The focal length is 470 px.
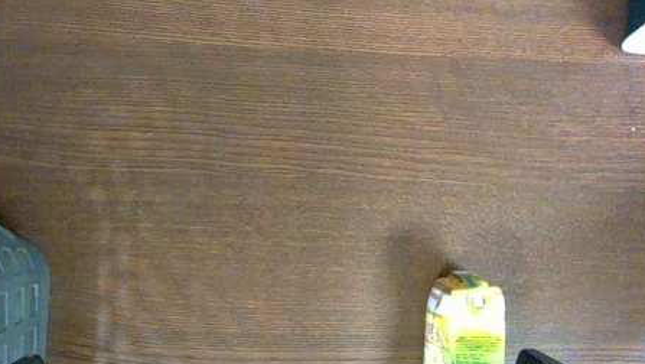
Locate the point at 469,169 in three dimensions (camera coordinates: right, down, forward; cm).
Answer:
(12.0, -0.9, 39.8)

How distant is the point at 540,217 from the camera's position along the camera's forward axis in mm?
399

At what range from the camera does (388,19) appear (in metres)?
0.404

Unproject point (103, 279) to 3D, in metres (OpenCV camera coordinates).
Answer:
(-0.178, 0.079, 0.362)

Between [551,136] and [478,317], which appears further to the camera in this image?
[551,136]

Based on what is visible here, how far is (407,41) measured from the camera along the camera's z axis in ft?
1.323

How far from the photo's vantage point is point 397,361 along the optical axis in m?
0.377

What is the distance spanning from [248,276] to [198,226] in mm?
58

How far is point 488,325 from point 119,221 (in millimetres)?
292

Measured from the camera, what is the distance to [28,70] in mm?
373

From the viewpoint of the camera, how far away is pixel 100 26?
15.03 inches

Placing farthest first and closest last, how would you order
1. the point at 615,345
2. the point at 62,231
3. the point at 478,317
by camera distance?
the point at 615,345
the point at 62,231
the point at 478,317

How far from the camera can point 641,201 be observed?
1.339 ft

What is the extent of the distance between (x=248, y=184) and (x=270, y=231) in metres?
0.043

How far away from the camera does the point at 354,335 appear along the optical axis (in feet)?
1.234

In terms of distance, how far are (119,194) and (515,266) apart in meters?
0.330

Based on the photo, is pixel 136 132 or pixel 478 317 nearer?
pixel 478 317

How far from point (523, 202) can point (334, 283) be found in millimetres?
170

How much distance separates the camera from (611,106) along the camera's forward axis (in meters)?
0.414

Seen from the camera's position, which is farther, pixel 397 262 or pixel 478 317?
pixel 397 262

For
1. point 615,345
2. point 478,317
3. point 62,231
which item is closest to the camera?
point 478,317

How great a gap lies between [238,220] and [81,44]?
19.6cm

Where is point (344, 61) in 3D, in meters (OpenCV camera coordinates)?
(0.017, -0.099, 0.397)
